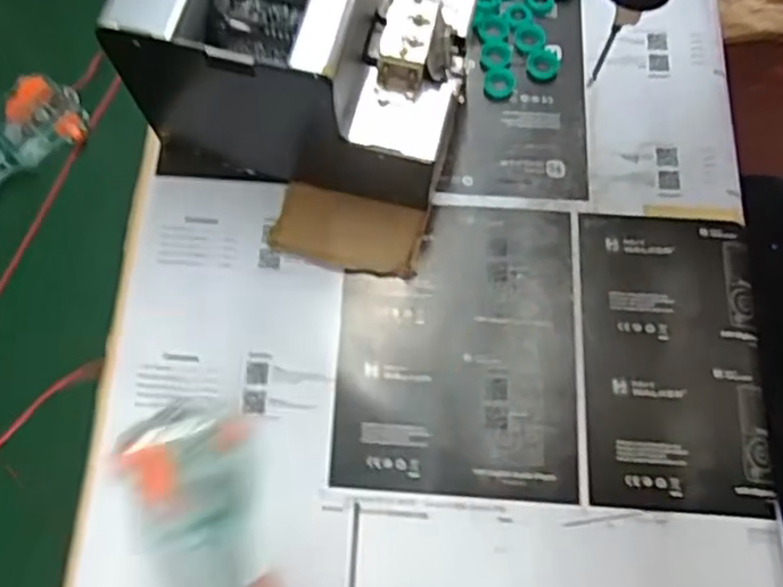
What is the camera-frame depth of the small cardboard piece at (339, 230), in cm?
48.8
